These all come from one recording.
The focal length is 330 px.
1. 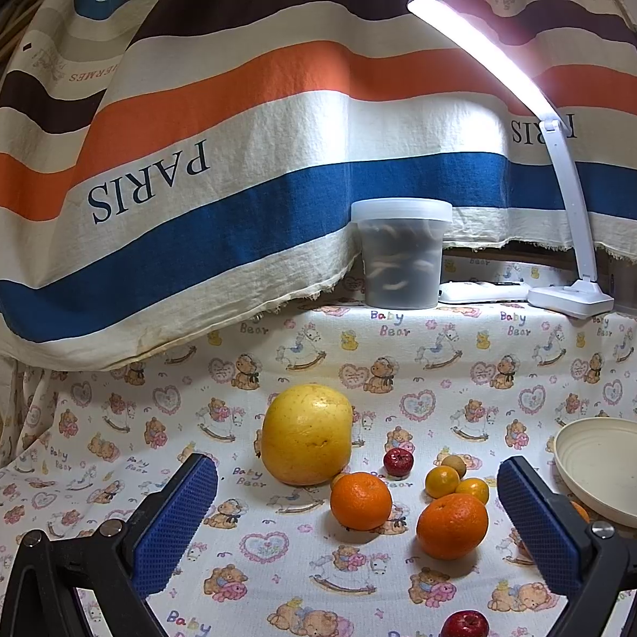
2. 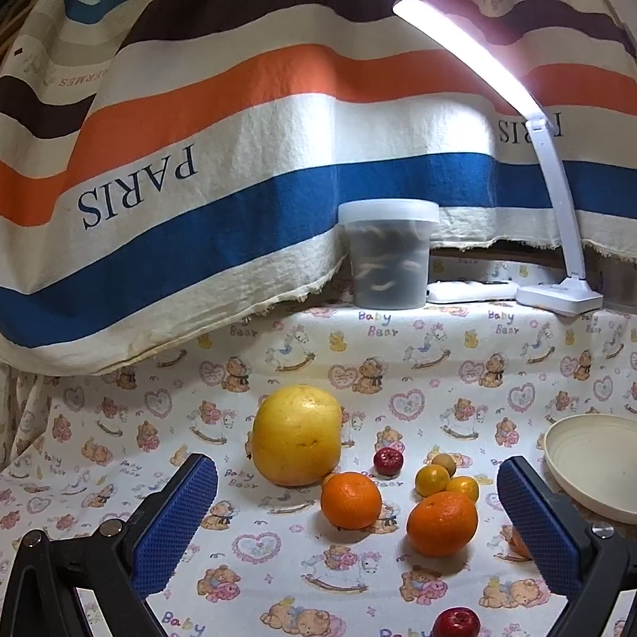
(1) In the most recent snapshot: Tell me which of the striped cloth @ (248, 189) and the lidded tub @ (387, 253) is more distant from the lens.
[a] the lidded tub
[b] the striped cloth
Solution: [a] the lidded tub
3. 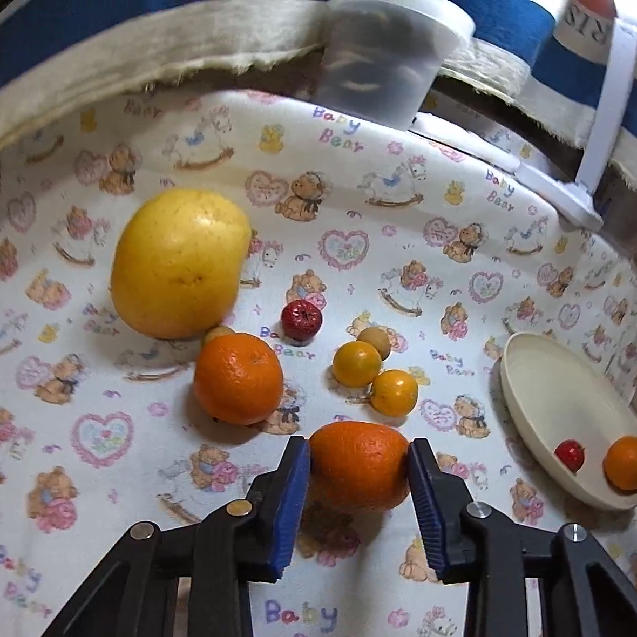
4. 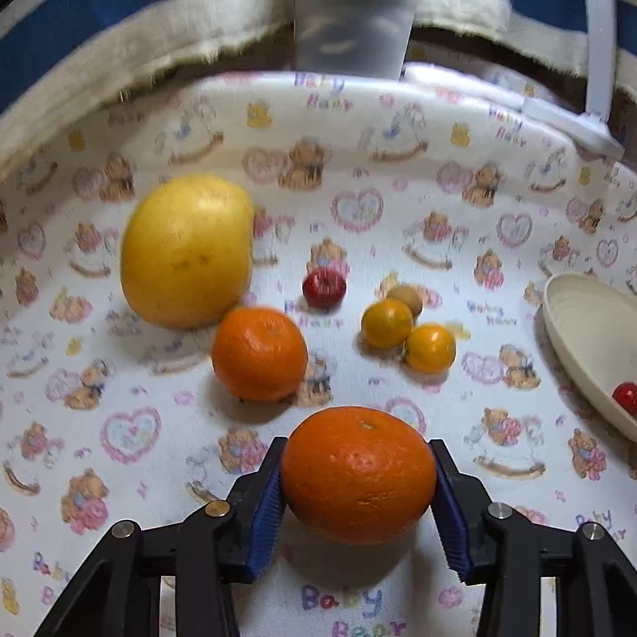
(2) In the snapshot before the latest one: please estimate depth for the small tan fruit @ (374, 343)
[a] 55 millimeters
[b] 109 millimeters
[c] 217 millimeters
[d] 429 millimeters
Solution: [c] 217 millimeters
